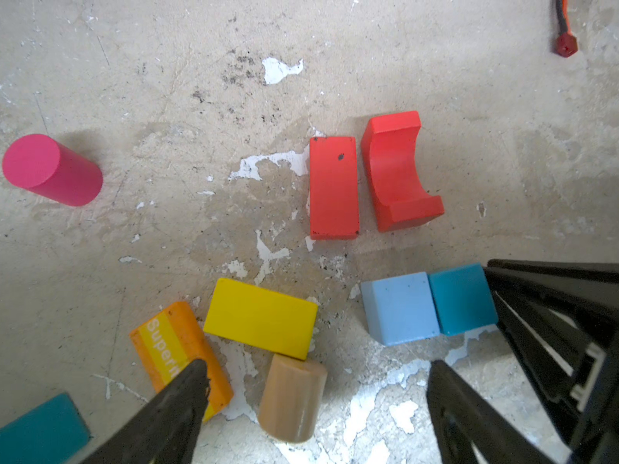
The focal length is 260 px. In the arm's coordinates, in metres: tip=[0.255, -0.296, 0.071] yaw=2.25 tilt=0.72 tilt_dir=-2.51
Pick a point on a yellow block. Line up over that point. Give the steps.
Yellow block: pixel (256, 316)
Where the gripper would land: (311, 353)
Error right in the picture ≈ -0.030 m
Error up in the picture ≈ 0.019 m
Picture right, in the arm's axes = (cos(yaw), sin(yaw)) = (cos(2.25), sin(2.25)) = (-0.628, 0.778)
Picture up, in the arm's axes = (-sin(yaw), cos(yaw)) = (-0.778, -0.628)
Move = error right × picture right + error up × picture up = -0.030 × (-0.628, 0.778) + 0.019 × (-0.778, -0.628) = (0.004, -0.035) m
Goal = tip + move = (0.255, -0.296) + (0.004, -0.035) = (0.259, -0.331) m
Length of the move = √(0.004² + (-0.035)²) = 0.035 m
Lined up to begin with (within 0.02 m)? 0.035 ≥ 0.02, so no
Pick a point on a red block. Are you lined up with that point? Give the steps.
Red block: pixel (333, 176)
Where the gripper would land: (311, 353)
Error right in the picture ≈ 0.013 m
Error up in the picture ≈ 0.096 m
Picture right, in the arm's axes = (cos(yaw), sin(yaw)) = (cos(2.25), sin(2.25)) = (-0.628, 0.778)
Picture up, in the arm's axes = (-sin(yaw), cos(yaw)) = (-0.778, -0.628)
Move = error right × picture right + error up × picture up = 0.013 × (-0.628, 0.778) + 0.096 × (-0.778, -0.628) = (-0.083, -0.050) m
Goal = tip + move = (0.255, -0.296) + (-0.083, -0.050) = (0.172, -0.346) m
Length of the move = √((-0.083)² + (-0.050)²) = 0.097 m
Lined up (within 0.02 m)? 0.097 ≥ 0.02, so no
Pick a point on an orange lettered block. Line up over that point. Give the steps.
Orange lettered block: pixel (171, 342)
Where the gripper would land: (311, 353)
Error right in the picture ≈ -0.075 m
Error up in the picture ≈ 0.006 m
Picture right, in the arm's axes = (cos(yaw), sin(yaw)) = (cos(2.25), sin(2.25)) = (-0.628, 0.778)
Picture up, in the arm's axes = (-sin(yaw), cos(yaw)) = (-0.778, -0.628)
Move = error right × picture right + error up × picture up = -0.075 × (-0.628, 0.778) + 0.006 × (-0.778, -0.628) = (0.042, -0.062) m
Goal = tip + move = (0.255, -0.296) + (0.042, -0.062) = (0.297, -0.358) m
Length of the move = √(0.042² + (-0.062)²) = 0.075 m
Lined up to begin with (within 0.02 m)? 0.075 ≥ 0.02, so no
